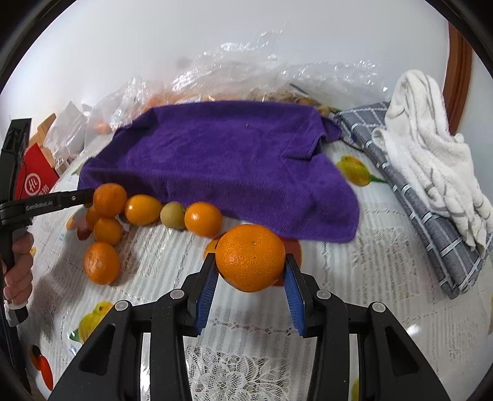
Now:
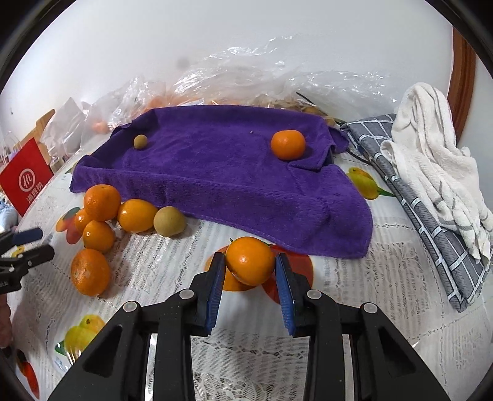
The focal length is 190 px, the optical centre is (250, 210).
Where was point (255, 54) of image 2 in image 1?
[247, 49]
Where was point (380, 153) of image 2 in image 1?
[372, 141]
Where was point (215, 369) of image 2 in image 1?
[212, 343]
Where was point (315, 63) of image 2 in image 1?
[306, 55]
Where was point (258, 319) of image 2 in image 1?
[251, 297]
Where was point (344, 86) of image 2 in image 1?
[335, 76]
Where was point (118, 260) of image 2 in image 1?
[127, 250]
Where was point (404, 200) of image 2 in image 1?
[395, 187]
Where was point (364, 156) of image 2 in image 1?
[357, 144]
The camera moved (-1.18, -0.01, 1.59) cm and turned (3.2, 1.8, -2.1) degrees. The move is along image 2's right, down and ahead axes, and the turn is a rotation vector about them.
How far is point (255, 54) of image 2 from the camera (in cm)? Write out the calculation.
Match in image 1: (247, 49)
Lens distortion: too large to triangulate
Estimated depth ~ 27.1 cm
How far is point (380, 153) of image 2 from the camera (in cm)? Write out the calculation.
Match in image 1: (372, 141)
Lens distortion: too large to triangulate
Estimated depth ~ 20.5 cm
